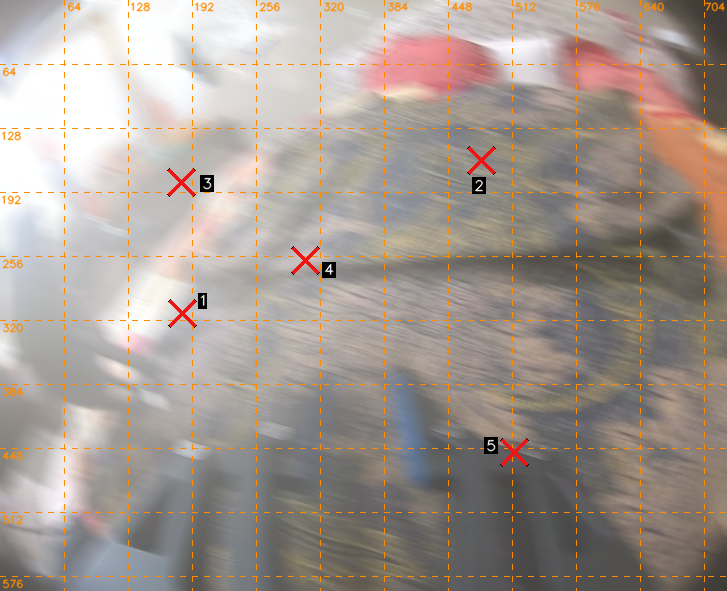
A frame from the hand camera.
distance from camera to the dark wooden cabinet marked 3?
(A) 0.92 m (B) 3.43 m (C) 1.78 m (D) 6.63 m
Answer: C
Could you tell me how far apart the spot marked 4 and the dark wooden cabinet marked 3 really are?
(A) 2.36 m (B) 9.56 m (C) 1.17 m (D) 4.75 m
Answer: A
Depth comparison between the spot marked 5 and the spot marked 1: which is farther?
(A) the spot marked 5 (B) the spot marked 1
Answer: B
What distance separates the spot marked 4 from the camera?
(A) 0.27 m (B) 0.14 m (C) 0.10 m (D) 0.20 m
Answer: D
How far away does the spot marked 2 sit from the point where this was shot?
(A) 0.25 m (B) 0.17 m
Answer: B
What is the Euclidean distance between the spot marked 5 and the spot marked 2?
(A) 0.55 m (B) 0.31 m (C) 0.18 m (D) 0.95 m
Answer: C
